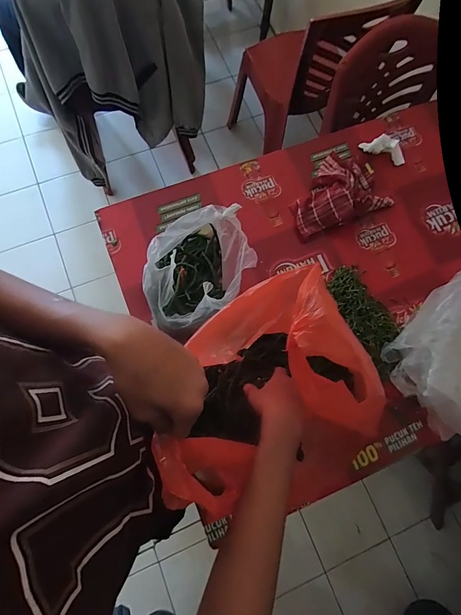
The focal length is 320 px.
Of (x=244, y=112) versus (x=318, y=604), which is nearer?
(x=318, y=604)

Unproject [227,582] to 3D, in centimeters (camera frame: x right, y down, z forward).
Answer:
(-0.3, 28.1, 33.1)

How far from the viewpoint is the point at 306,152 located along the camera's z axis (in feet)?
2.880

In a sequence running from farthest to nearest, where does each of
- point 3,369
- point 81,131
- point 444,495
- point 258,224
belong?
point 444,495 → point 81,131 → point 258,224 → point 3,369

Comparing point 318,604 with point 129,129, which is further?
point 129,129

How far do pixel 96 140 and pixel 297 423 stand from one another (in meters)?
1.302

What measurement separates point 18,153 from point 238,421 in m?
1.931

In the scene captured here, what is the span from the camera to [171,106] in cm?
125.9

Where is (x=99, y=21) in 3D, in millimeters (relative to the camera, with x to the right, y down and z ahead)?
(-362, -791, 897)

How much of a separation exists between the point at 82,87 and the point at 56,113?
0.156m

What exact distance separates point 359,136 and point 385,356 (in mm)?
608

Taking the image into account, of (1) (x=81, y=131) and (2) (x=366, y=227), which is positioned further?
(1) (x=81, y=131)

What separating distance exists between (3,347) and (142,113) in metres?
1.272

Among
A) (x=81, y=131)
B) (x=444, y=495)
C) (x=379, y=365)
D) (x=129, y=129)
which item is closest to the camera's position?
(x=379, y=365)

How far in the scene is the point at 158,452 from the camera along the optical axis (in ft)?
1.122

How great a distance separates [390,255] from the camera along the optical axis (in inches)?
32.56

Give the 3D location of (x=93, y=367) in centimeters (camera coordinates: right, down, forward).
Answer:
(-16.2, 7.2, 38.4)

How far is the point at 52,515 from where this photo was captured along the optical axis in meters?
0.223

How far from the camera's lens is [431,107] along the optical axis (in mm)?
942

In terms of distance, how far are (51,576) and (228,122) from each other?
6.479 ft

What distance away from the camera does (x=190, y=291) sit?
2.352 feet

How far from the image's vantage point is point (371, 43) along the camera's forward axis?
0.887 m

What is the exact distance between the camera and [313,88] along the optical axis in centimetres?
119.5
